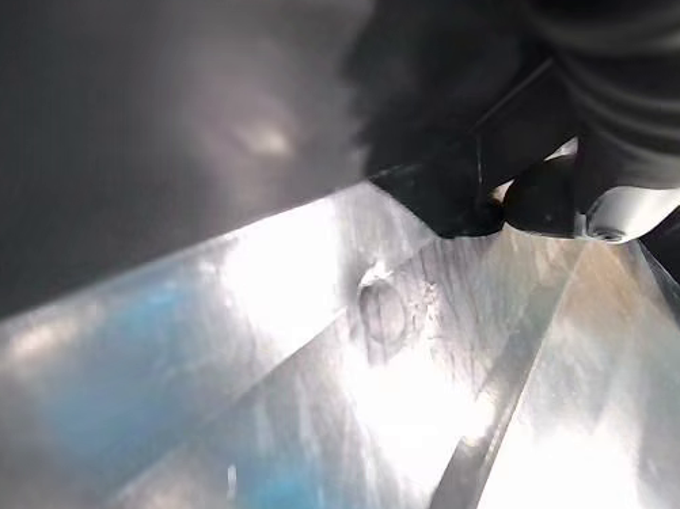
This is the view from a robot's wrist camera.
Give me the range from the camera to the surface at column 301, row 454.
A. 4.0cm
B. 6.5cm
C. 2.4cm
B. 6.5cm
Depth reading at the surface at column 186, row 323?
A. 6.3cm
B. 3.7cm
A. 6.3cm
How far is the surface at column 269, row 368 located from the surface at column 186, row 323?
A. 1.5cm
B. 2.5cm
A. 1.5cm
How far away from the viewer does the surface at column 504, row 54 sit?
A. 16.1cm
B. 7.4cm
B. 7.4cm
